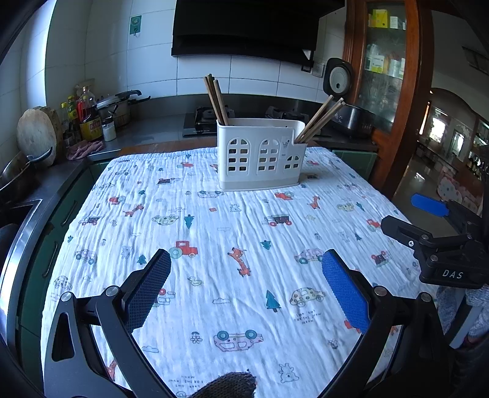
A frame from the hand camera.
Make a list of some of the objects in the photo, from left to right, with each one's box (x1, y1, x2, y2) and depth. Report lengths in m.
white printed cloth: [41, 148, 435, 398]; 0.230 m
white plastic utensil holder: [217, 118, 307, 191]; 0.363 m
wooden chopstick: [301, 98, 345, 143]; 0.286 m

